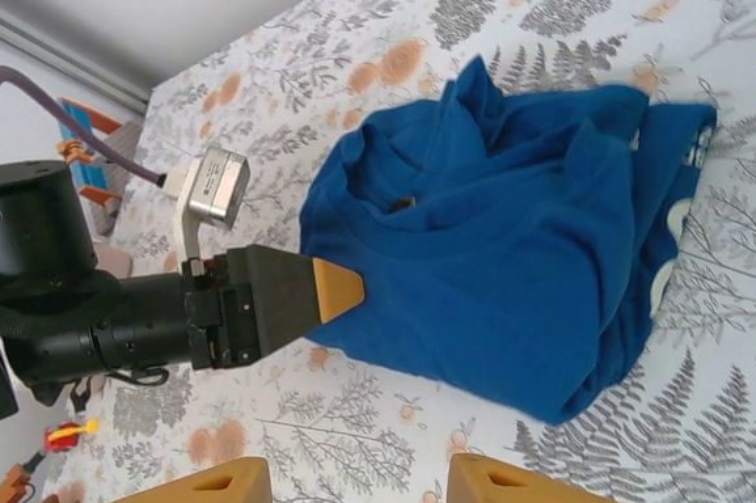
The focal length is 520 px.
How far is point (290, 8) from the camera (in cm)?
54.9
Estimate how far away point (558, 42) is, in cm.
31.5
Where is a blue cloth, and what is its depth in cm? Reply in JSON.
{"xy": [507, 284], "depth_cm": 24.1}
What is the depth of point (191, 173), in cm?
30.7
